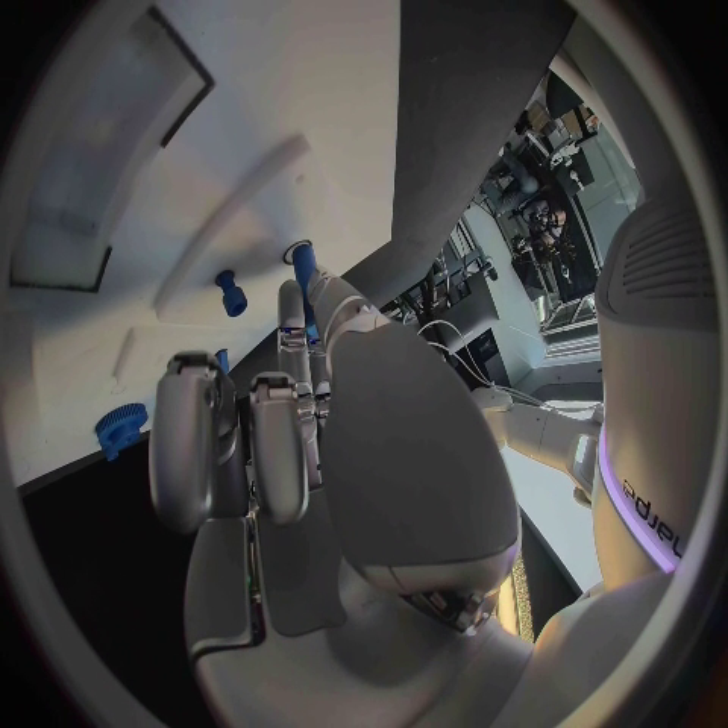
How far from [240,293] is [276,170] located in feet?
0.184

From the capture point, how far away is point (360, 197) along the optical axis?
12.9 centimetres

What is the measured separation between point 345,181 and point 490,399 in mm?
463

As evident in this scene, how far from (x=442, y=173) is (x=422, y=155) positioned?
0.157 feet

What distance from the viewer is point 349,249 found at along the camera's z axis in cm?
18.9

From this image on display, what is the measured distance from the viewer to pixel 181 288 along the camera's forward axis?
8.4 centimetres

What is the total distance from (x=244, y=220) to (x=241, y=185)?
16 mm

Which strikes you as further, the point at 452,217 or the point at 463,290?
the point at 463,290

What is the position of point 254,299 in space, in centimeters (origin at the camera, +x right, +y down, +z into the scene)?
(-8.3, -4.1, 14.8)

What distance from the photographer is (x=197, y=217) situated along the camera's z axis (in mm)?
63

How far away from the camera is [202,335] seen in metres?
0.135

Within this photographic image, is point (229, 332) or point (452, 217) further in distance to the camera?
point (452, 217)

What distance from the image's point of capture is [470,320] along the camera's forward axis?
1369 mm

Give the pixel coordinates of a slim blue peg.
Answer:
(302, 273)

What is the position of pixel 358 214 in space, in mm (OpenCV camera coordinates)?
(0, -94, 146)

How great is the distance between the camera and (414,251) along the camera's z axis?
0.330 meters

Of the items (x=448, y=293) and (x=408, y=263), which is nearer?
(x=408, y=263)

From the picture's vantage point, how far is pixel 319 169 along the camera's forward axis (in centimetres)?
8.7
